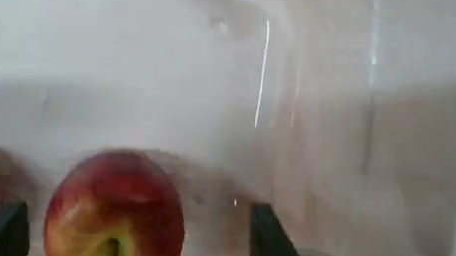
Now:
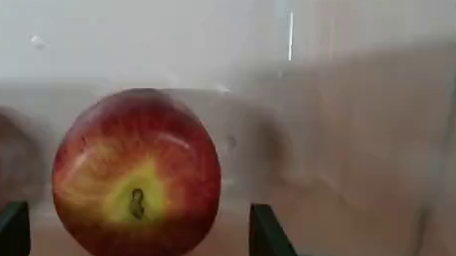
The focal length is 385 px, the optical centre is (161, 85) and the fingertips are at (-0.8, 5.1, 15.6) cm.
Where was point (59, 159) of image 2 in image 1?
[52, 208]
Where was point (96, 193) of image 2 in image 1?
[80, 240]
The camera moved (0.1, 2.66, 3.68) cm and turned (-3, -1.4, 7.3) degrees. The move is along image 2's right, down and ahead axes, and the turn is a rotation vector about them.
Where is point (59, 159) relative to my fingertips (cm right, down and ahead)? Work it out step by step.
In image 1: (52, 208)
Lens distortion: small
With the camera's turn undone = (52, 208) rotated by (3, 1.4, -7.3) degrees = (79, 197)
Disparity in y = 197 - 159 = 38 px
Pixels from centre = 197 - 85 = 112 px
Depth = (focal length * move down - pixels from centre * move ahead) / disparity = (385 * 2.66 - 112 * 3.68) / 38 = (1024.1 - 412.16) / 38 = 611.94 / 38 = 16.1 cm
Right of the camera = (x - centre x) * depth / focal length = (59 - 161) * 16.1 / 385 = -4.3 cm
Down from the camera = (y - centre y) * depth / focal length = (159 - 85) * 16.1 / 385 = 3.1 cm
From the fingertips = (right, down, depth) - fingertips = (-4.3, 3.1, 16.1) - (-0.8, 5.1, 15.6) = (-3.5, -2.0, 0.5) cm
Between the fingers? no
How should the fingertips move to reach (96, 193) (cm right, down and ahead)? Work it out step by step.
In image 1: (80, 240)
Lens distortion: small
With the camera's turn undone = (80, 240) rotated by (3, 1.4, -7.3) degrees = (110, 225)
Disparity in y = 225 - 193 = 32 px
Pixels from centre = 225 - 85 = 140 px
Depth = (focal length * move down - pixels from centre * move ahead) / disparity = (385 * 2.66 - 140 * 3.68) / 32 = (1024.1 - 515.2) / 32 = 508.9 / 32 = 15.9 cm
Right of the camera = (x - centre x) * depth / focal length = (96 - 161) * 15.9 / 385 = -2.7 cm
Down from the camera = (y - centre y) * depth / focal length = (193 - 85) * 15.9 / 385 = 4.5 cm
From the fingertips = (right, down, depth) - fingertips = (-2.7, 4.5, 15.9) - (-0.8, 5.1, 15.6) = (-1.9, -0.6, 0.3) cm
Between the fingers? yes
